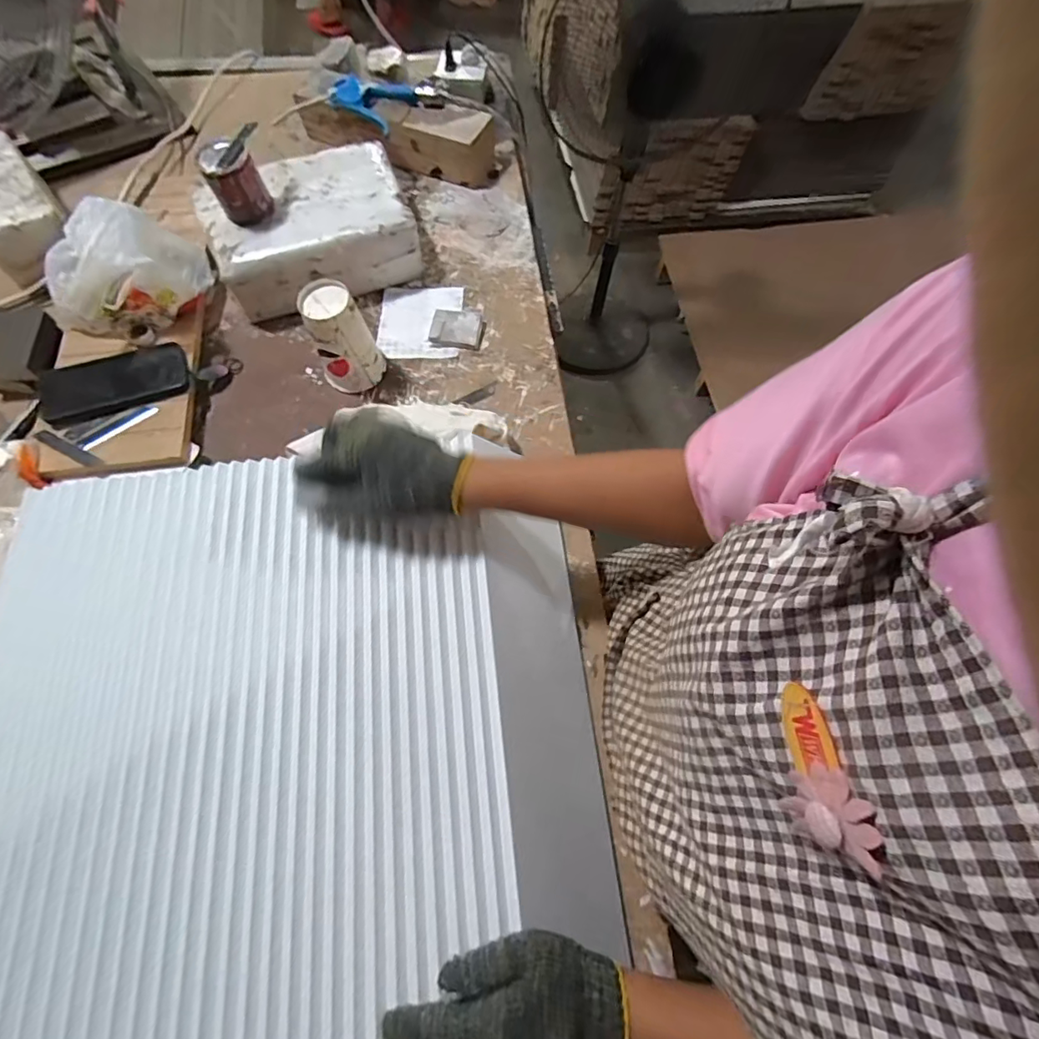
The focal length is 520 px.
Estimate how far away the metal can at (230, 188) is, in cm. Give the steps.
Opposite edges: (215, 141), (257, 225)
Physical size across the line of sight ~ 12.2 cm
Size in pixels = sqrt((257 - 215)**2 + (225 - 141)**2) = 94 px
Distance from the camera = focal length * physical size / size in pixels = 520 * 12.2 / 94 = 67.5 cm
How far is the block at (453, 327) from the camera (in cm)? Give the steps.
Opposite edges: (429, 329), (485, 329)
Physical size across the line of sight ~ 7.8 cm
Size in pixels = 485 - 429 = 56 px
Distance from the camera = focal length * physical size / size in pixels = 520 * 7.8 / 56 = 72.4 cm
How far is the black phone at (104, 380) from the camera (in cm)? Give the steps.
Opposite edges: (38, 403), (189, 366)
Physical size across the line of sight ~ 20.0 cm
Size in pixels = sqrt((189 - 38)**2 + (403 - 366)**2) = 155 px
Distance from the camera = focal length * physical size / size in pixels = 520 * 20.0 / 155 = 67.1 cm
